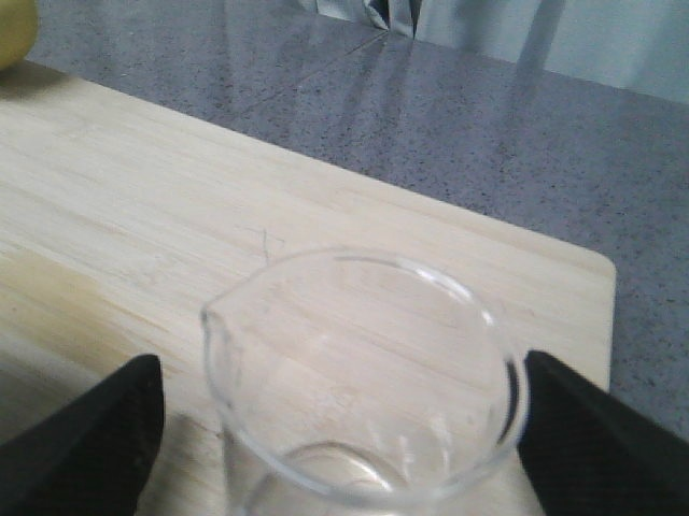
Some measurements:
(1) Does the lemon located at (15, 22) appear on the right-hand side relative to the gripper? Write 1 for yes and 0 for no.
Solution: 0
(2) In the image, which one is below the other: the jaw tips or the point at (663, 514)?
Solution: the point at (663, 514)
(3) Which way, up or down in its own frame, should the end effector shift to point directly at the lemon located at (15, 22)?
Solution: up
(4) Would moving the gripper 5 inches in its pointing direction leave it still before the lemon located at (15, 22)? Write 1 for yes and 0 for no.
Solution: 1
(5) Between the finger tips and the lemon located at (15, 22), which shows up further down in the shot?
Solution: the finger tips
